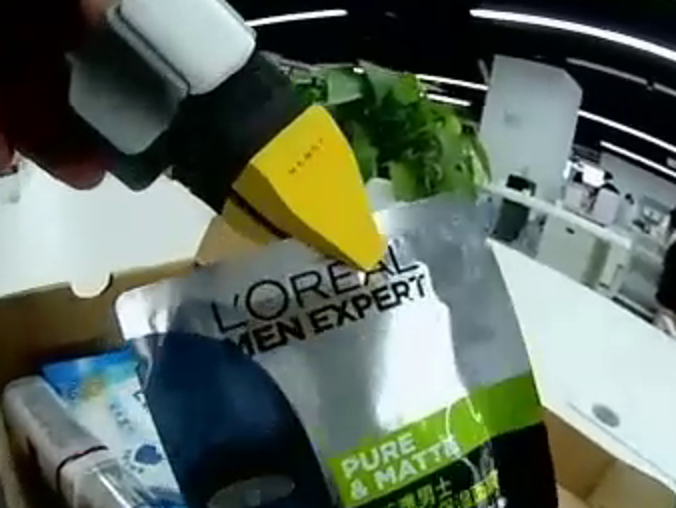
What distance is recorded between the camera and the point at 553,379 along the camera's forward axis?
1.376 feet

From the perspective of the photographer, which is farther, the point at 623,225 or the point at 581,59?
the point at 623,225

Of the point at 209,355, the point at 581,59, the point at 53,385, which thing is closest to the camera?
the point at 209,355

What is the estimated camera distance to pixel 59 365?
21.3 centimetres

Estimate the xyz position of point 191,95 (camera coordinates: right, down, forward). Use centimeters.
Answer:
(-3.2, -3.8, 8.9)

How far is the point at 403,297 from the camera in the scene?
12.1 cm

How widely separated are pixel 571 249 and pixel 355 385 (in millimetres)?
3118

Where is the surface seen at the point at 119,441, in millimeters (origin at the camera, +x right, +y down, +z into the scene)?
(-110, 93, 178)

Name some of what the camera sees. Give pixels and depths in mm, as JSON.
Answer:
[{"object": "small bottle", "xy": [71, 439], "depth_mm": 143}]

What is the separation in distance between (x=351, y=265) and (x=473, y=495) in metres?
0.08

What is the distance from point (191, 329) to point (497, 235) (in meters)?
4.78

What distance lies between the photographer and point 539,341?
51.2 cm

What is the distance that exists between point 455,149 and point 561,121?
5.25 metres

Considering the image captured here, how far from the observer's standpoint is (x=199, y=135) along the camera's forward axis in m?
0.10

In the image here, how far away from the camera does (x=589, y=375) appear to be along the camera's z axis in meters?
0.45

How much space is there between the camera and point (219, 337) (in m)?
0.10

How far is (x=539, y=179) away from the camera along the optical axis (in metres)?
4.94

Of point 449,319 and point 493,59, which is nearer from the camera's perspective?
point 449,319
